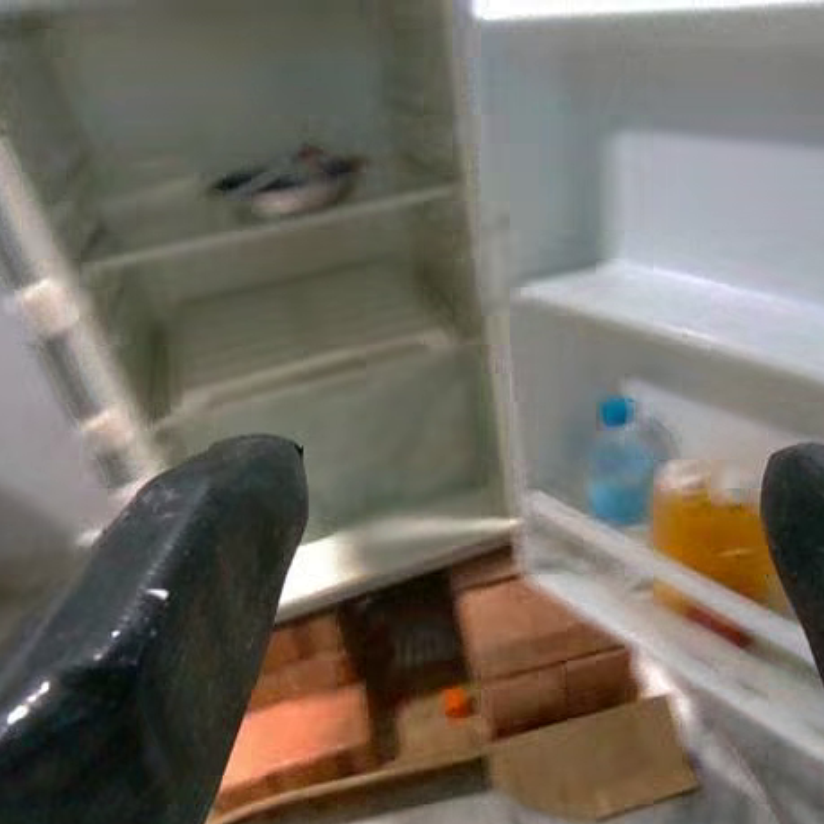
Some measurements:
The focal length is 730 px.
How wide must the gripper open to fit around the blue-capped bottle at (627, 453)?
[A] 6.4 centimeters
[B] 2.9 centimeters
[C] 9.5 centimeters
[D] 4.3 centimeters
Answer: [A]
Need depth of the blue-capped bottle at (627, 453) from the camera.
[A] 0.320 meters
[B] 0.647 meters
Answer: [B]
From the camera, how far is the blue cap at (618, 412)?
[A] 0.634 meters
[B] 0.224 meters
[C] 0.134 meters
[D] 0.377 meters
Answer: [A]
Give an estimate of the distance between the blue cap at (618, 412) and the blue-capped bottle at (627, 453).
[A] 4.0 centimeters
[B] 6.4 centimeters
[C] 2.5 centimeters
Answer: [A]
